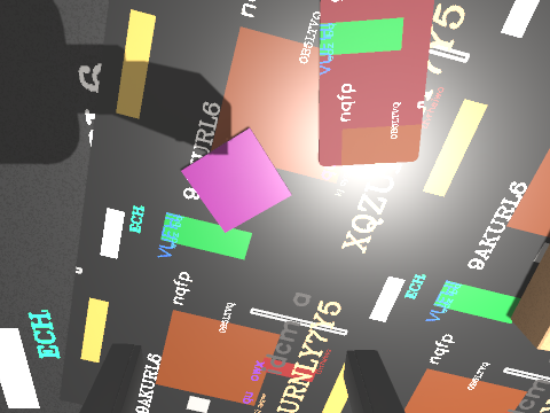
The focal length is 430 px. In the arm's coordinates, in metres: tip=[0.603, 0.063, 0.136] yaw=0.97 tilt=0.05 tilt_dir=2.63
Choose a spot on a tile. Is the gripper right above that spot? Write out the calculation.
Tile: at (236, 180)
Where the gripper would land: (246, 199)
Error right in the image ≈ -0.005 m
Error up in the image ≈ 0.011 m
Image right, in the arm's axes = (cos(yaw), sin(yaw)) = (cos(0.97), sin(0.97)) = (0.565, 0.825)
Image up, in the arm's axes = (-sin(yaw), cos(yaw)) = (-0.825, 0.565)
Move = error right × image right + error up × image up = -0.005 × (0.565, 0.825) + 0.011 × (-0.825, 0.565) = (-0.012, 0.002) m
Goal = tip + move = (0.603, 0.063) + (-0.012, 0.002) = (0.591, 0.065) m
Length of the move = √((-0.012)² + 0.002²) = 0.012 m
Lined up (within 0.02 m)? 0.012 < 0.02, so yes
